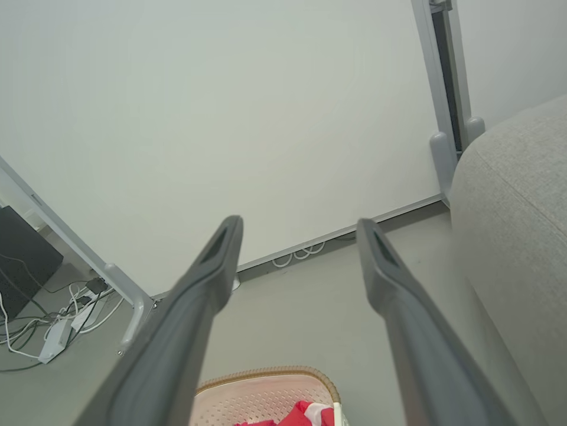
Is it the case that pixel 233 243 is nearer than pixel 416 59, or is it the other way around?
pixel 233 243

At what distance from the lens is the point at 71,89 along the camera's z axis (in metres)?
0.608

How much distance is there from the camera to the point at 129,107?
626mm

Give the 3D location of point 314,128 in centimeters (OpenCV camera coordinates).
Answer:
(6.8, -18.6, 63.3)

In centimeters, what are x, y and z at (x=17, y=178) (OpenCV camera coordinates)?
(-65.7, -8.4, 72.8)

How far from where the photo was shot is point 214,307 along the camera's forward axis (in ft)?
0.270

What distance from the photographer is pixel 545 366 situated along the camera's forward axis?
0.245m

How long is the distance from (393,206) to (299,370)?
0.474 m

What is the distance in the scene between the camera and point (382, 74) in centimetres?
56.7

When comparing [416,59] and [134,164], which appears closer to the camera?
[416,59]

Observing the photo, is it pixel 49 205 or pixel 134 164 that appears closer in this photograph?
pixel 134 164

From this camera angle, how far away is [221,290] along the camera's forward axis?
0.085 m

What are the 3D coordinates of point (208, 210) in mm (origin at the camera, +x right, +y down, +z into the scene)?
(-193, -6, 761)

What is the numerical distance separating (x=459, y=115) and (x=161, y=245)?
2.698 ft

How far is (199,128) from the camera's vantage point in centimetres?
64.3

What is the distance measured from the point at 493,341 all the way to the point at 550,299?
0.326 m

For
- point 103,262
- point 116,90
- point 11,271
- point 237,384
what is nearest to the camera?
point 237,384

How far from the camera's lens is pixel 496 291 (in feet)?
1.079

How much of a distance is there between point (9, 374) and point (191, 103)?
130.6 centimetres

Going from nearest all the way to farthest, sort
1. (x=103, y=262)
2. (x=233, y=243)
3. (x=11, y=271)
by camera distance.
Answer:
1. (x=233, y=243)
2. (x=103, y=262)
3. (x=11, y=271)

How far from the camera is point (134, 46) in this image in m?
0.561

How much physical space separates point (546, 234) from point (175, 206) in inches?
28.71

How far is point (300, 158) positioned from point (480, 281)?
17.13 inches
